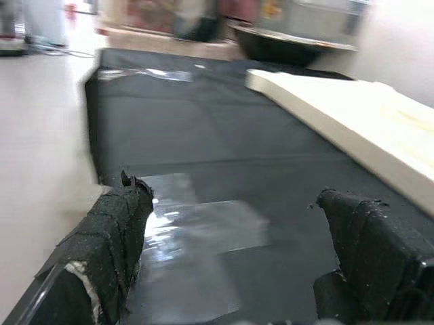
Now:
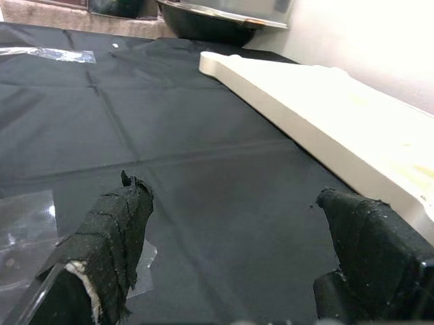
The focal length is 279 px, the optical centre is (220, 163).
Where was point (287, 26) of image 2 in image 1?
[355, 49]
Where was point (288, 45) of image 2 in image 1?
[354, 66]
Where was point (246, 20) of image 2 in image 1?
[315, 44]
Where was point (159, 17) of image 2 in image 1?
[230, 40]
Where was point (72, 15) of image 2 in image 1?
[160, 41]
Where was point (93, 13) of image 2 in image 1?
[177, 39]
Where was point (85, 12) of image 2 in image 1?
[170, 38]
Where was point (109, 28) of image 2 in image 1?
[189, 50]
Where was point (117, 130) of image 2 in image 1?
[215, 134]
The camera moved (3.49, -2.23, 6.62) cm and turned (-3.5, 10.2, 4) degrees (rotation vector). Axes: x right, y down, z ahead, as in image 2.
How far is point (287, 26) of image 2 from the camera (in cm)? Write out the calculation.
In image 1: (355, 49)
Lens distortion: small
Corrected for the turn = (355, 49) rotated by (3.5, -10.2, -4) degrees = (292, 29)
Shift in x = 292 - 287 = 5 px, too small to triangulate
Estimated depth ≈ 90.4 cm
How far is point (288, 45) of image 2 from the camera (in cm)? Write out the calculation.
In image 1: (354, 66)
Lens distortion: small
Corrected for the turn = (354, 66) rotated by (3.5, -10.2, -4) degrees = (292, 46)
Shift in x = 292 - 288 = 4 px, too small to triangulate
Estimated depth ≈ 92.2 cm
